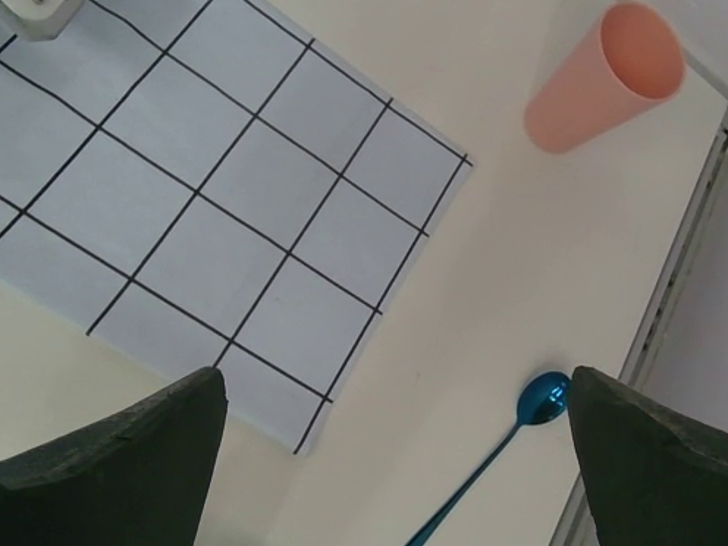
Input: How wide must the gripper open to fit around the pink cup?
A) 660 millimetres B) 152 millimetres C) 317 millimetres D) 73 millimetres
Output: D) 73 millimetres
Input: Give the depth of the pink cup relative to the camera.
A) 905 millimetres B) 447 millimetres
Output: B) 447 millimetres
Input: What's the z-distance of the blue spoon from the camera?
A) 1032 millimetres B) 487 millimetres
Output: B) 487 millimetres
